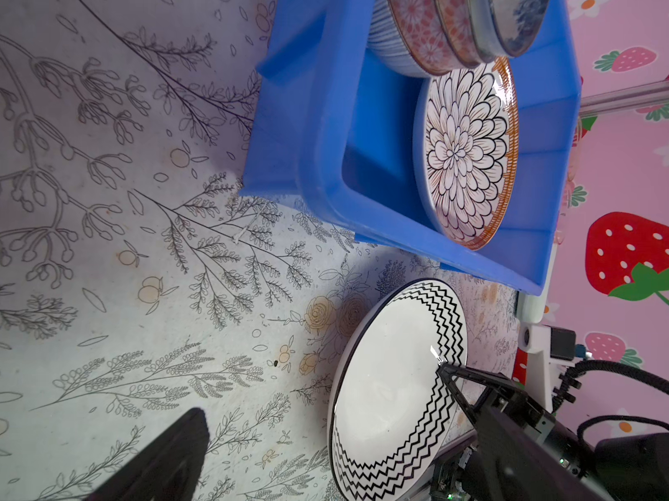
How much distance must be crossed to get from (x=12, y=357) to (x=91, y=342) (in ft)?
0.083

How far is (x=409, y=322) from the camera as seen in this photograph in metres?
0.294

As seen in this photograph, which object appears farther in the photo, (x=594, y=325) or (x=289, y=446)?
(x=594, y=325)

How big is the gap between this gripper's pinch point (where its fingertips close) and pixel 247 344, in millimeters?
119

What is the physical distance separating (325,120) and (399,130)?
19.5 cm

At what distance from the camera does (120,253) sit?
144 mm

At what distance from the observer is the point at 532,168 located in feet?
1.177

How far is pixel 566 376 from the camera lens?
1.025ft

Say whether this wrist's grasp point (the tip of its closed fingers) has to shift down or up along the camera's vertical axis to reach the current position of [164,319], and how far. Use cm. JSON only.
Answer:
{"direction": "up", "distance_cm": 1.9}

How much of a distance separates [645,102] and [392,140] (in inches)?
30.57

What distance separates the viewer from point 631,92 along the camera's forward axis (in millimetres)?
634

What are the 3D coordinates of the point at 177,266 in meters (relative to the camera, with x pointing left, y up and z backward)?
(0.088, -0.009, -0.161)

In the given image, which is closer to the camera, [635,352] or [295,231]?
[295,231]

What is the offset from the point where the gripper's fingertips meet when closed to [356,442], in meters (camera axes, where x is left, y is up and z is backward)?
(-0.018, -0.117, -0.169)

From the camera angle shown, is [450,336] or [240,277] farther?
[450,336]

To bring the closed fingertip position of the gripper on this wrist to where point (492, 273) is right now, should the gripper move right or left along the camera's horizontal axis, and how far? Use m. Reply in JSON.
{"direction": "right", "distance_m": 0.118}

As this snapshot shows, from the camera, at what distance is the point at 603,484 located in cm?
24.1

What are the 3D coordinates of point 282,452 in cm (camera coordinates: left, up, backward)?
(4.2, -15.3, -22.1)

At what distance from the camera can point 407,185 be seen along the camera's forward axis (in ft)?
0.932

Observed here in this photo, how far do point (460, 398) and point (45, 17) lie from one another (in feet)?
1.349

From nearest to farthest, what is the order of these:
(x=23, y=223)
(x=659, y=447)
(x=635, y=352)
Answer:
(x=23, y=223) → (x=659, y=447) → (x=635, y=352)

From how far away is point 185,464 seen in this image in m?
0.080

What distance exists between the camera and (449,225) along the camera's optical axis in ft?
1.020

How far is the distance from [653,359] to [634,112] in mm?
521

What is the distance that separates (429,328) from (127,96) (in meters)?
0.309

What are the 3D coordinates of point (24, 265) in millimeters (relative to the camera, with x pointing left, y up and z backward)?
(130, -6, -123)

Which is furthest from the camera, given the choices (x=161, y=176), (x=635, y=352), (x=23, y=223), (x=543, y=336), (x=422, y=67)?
(x=635, y=352)
